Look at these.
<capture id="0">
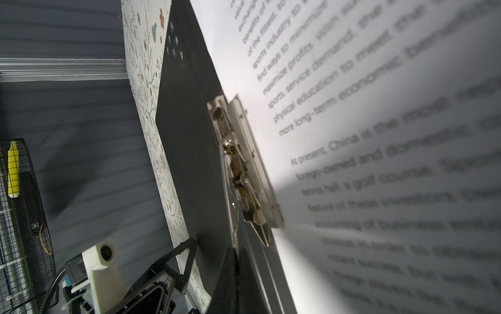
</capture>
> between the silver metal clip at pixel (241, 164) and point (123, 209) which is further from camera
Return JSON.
{"result": "point (123, 209)"}
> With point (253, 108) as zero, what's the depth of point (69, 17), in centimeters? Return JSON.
{"result_cm": 32.9}
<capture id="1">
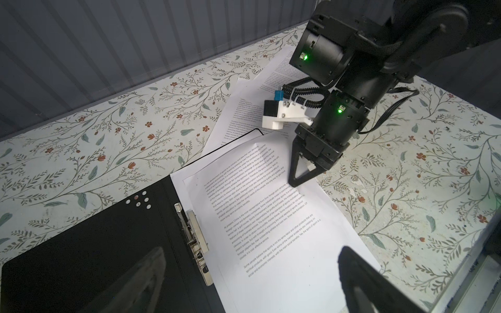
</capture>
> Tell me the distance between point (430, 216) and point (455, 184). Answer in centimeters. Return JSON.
{"result_cm": 9.7}
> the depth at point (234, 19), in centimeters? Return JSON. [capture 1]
{"result_cm": 57.2}
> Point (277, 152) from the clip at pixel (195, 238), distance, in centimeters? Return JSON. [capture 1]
{"result_cm": 21.5}
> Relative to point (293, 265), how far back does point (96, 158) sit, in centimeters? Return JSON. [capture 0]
{"result_cm": 46.6}
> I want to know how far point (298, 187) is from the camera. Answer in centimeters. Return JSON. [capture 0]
{"result_cm": 8.5}
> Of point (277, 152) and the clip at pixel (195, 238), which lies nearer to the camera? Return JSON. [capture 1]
{"result": "clip at pixel (195, 238)"}
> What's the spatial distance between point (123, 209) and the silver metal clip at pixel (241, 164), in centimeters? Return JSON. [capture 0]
{"result_cm": 65.6}
